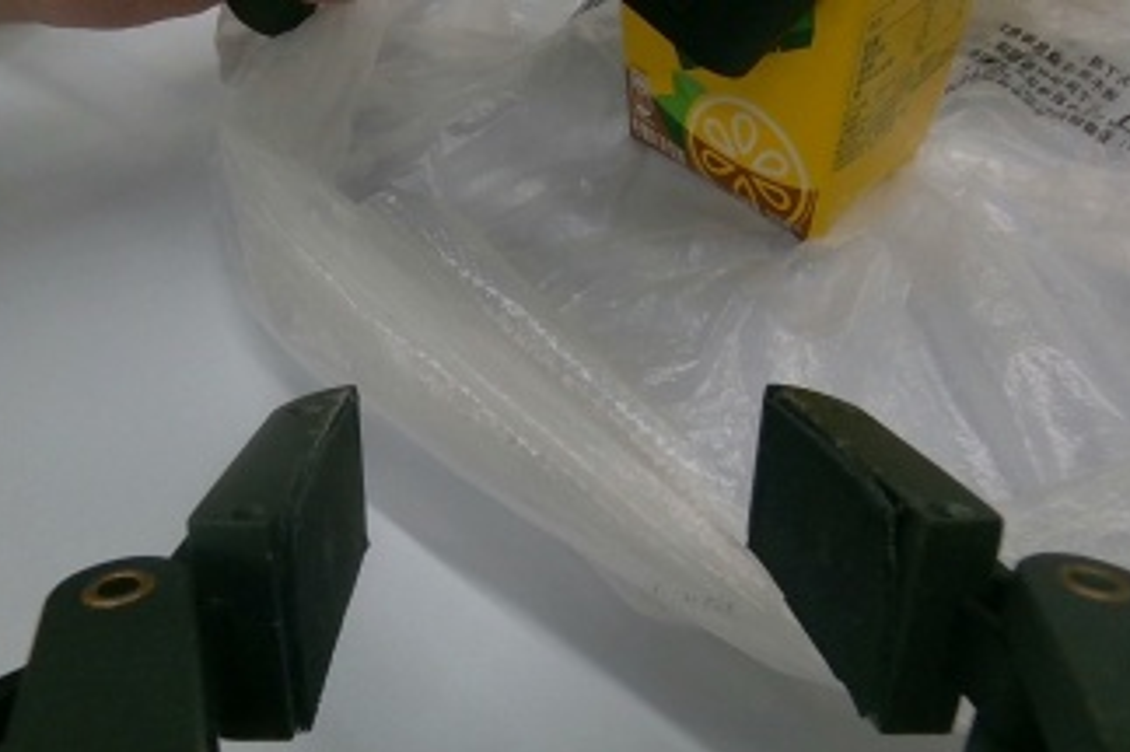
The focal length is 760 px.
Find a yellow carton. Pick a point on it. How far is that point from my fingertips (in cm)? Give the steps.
Where the fingertips would meet: pixel (576, 463), depth ≈ 11.2 cm
Yellow carton: pixel (792, 127), depth ≈ 16.0 cm
Ahead = object depth - fingertip depth = 16.0 - 11.2 = 4.8 cm
Right of the fingertips ≈ 4.9 cm
Down from the fingertips ≈ -6.8 cm
Total distance = √(ahead² + right² + down²) = √(4.8² + 4.9² + (-6.8)²) = 9.7 cm
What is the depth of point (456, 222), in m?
0.213
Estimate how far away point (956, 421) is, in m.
0.154
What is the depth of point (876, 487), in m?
0.077
